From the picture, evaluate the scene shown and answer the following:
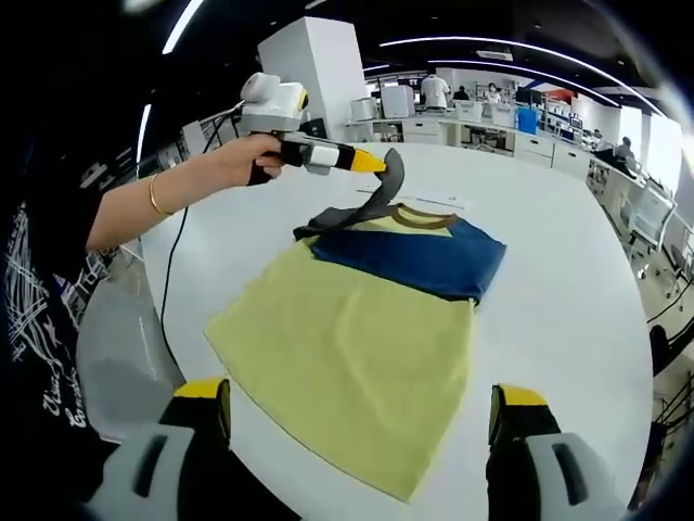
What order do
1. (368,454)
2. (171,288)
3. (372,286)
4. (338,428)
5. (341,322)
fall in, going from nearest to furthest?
(368,454) → (338,428) → (341,322) → (372,286) → (171,288)

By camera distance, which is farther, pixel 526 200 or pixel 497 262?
pixel 526 200

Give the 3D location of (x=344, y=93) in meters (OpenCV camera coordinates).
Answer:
(-0.171, -2.388, 2.240)

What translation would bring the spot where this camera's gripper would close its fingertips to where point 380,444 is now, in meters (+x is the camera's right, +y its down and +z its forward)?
(0.010, 0.098, 0.042)

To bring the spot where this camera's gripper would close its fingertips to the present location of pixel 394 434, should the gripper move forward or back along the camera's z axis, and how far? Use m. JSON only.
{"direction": "forward", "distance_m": 0.047}

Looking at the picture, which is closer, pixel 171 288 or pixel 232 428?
pixel 232 428

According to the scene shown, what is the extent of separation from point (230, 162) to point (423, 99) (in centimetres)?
456.0

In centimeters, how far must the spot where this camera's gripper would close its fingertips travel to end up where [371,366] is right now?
11.2

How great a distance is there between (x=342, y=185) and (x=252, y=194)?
39.0cm

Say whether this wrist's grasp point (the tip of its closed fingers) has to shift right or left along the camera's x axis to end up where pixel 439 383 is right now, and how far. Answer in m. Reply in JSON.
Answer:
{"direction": "right", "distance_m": 0.072}

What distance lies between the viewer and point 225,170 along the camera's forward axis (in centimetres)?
20.6

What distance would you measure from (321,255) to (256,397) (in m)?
0.247

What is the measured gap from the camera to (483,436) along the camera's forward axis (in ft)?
0.497

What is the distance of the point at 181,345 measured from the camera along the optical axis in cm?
29.0

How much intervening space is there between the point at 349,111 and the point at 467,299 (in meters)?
3.107

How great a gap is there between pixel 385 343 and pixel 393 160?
0.225 metres

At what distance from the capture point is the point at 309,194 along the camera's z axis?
0.622m

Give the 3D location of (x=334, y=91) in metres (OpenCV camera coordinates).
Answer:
(-0.285, -2.318, 2.124)

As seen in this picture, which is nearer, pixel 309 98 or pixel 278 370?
pixel 278 370

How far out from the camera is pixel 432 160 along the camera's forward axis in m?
0.710

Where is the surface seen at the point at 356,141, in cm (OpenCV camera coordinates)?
(-1.7, -180.1, 262.1)

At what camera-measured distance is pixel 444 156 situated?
72.9 cm

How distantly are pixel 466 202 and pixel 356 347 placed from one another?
1.330 feet

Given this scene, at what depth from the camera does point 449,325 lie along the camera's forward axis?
24.9 cm

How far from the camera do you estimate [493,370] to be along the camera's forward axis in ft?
0.648

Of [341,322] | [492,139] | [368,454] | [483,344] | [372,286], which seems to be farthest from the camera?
[492,139]

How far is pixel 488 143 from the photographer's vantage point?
327.6 centimetres
